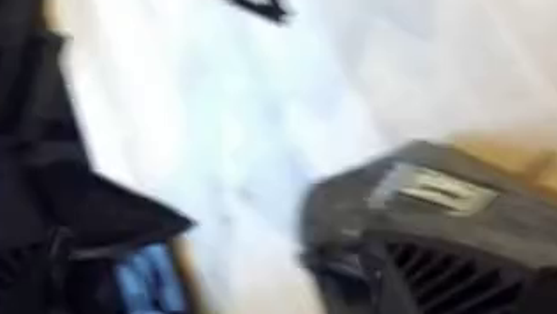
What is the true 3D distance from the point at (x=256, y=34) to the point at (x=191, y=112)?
84mm

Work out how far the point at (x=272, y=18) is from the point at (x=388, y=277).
149mm

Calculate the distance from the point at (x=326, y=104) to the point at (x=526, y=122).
115mm

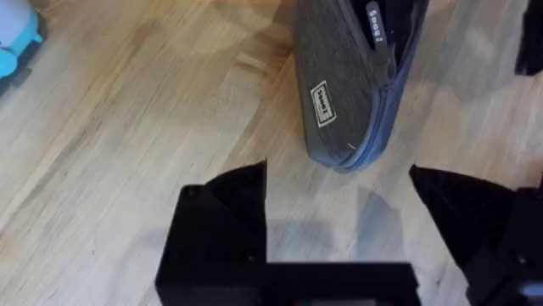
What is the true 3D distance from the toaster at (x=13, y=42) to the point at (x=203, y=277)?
318mm

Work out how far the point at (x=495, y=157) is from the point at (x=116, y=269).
381mm

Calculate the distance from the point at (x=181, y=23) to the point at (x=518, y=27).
385mm

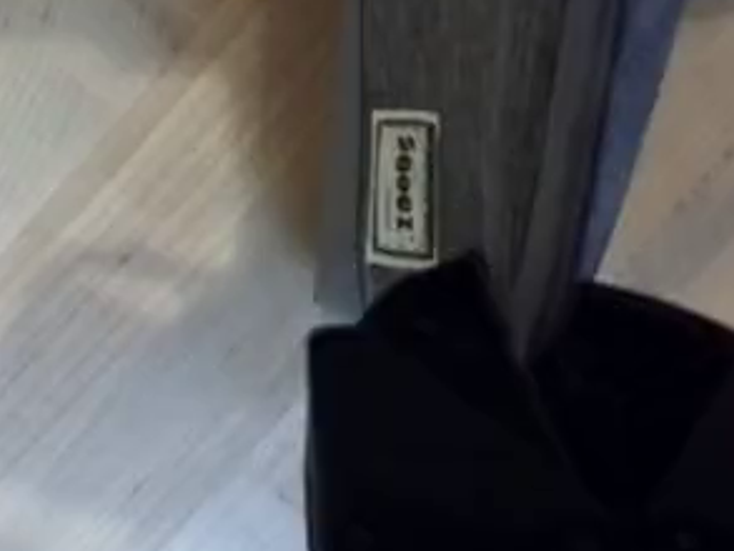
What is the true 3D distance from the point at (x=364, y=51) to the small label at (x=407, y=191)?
37mm

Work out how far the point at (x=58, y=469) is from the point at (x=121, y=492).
19mm

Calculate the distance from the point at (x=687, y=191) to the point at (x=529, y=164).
112mm

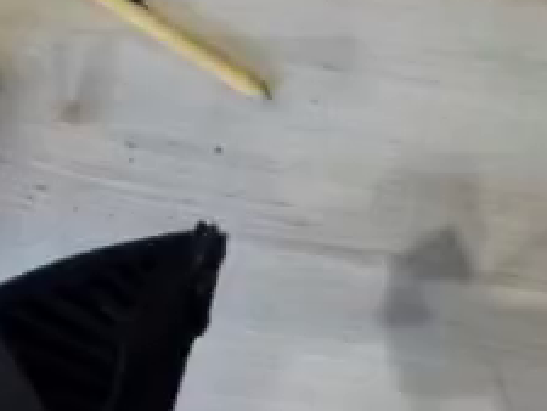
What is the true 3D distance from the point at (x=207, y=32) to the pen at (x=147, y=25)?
30mm

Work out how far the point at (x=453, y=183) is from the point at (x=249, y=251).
105mm

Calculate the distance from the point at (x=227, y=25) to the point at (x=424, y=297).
167mm

